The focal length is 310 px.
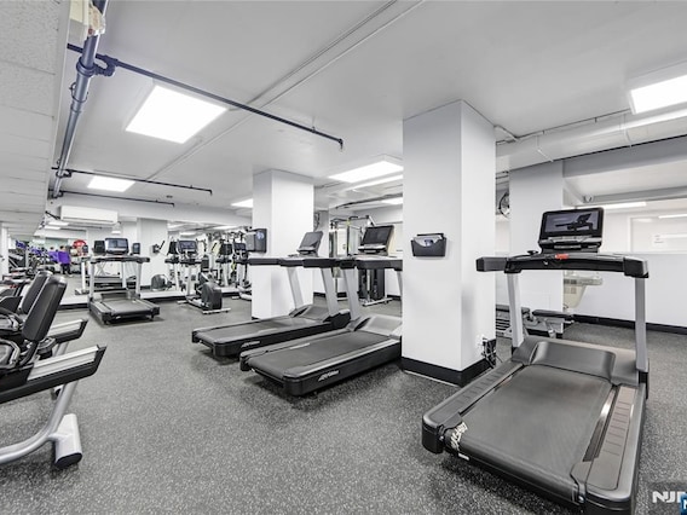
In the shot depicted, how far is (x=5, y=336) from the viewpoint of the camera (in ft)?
8.36

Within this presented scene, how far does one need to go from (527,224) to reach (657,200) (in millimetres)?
2928

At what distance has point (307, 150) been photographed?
4.59 m

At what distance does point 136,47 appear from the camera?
2.33 m

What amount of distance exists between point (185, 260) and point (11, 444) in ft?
21.0

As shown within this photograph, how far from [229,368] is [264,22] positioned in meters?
3.19

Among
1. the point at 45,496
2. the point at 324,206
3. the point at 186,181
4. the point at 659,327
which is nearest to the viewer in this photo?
the point at 45,496

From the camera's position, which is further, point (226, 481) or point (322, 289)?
point (322, 289)

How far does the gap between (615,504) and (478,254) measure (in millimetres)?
2259

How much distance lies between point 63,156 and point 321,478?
555cm

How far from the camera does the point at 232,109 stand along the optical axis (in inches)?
130

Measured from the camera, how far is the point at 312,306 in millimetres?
5167

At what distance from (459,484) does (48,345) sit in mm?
3102

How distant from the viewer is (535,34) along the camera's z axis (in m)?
2.23

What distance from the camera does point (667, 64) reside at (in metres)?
2.57

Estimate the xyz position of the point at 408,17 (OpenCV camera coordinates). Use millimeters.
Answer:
(421, -1576, 2047)

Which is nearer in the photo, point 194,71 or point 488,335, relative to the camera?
point 194,71

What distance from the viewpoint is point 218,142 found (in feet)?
13.9

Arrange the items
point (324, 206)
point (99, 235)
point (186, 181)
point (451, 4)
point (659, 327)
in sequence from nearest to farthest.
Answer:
1. point (451, 4)
2. point (659, 327)
3. point (186, 181)
4. point (324, 206)
5. point (99, 235)

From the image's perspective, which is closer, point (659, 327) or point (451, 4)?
point (451, 4)

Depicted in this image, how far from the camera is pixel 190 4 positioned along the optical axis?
6.28ft

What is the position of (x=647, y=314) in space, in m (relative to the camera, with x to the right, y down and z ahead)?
(5.01, 0.95, 5.21)

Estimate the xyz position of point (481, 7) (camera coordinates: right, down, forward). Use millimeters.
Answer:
(869, -1574, 1973)
